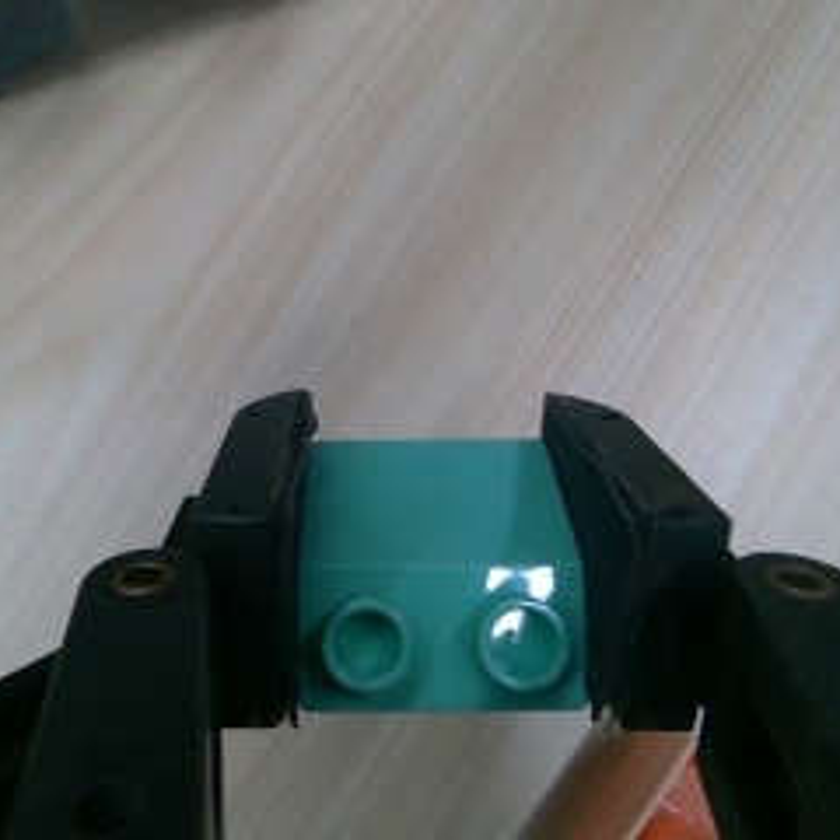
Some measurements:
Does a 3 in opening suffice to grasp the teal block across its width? Yep.
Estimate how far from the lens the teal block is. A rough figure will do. 3 in.
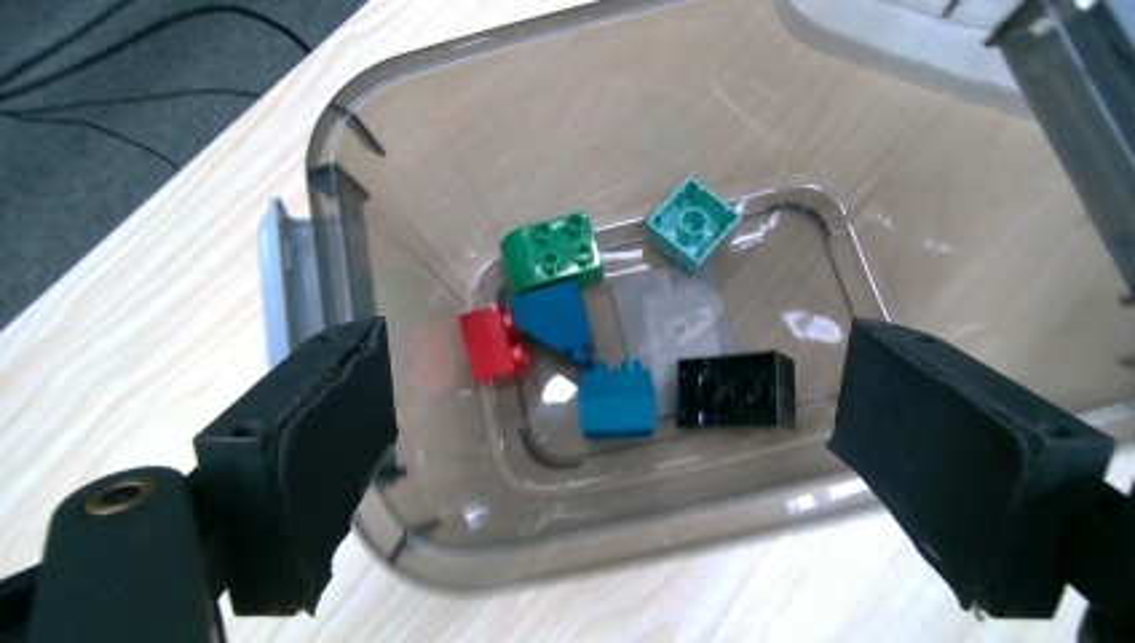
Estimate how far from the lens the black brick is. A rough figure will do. 10 in.
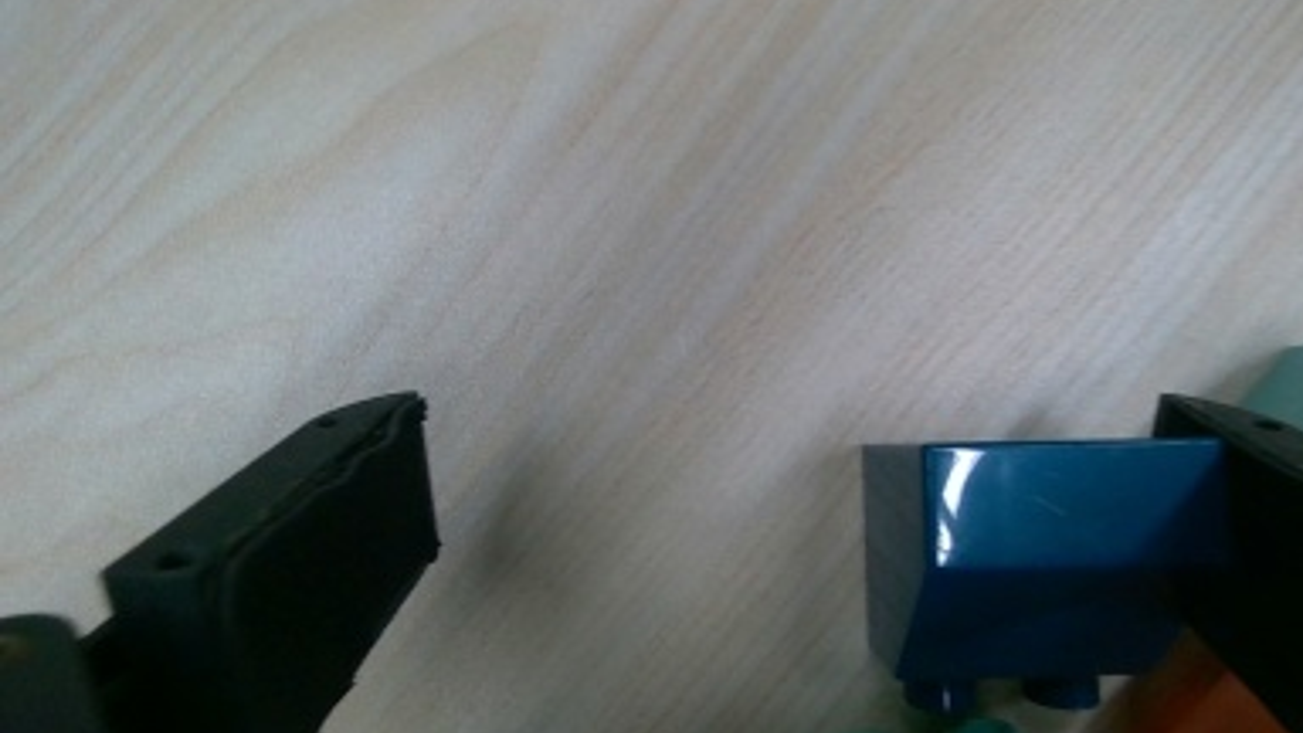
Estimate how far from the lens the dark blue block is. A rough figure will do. 3 in.
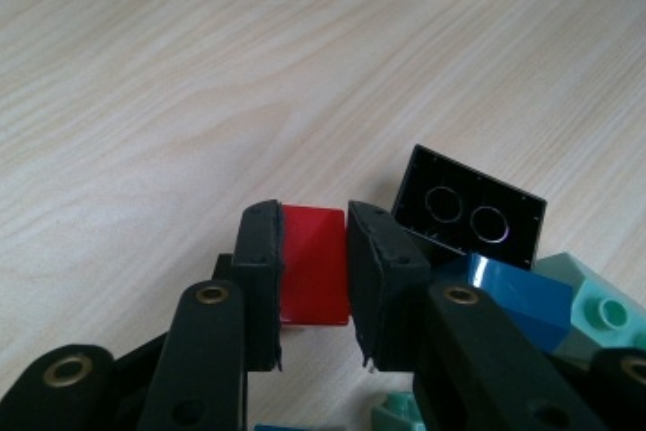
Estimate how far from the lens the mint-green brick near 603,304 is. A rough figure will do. 4 in.
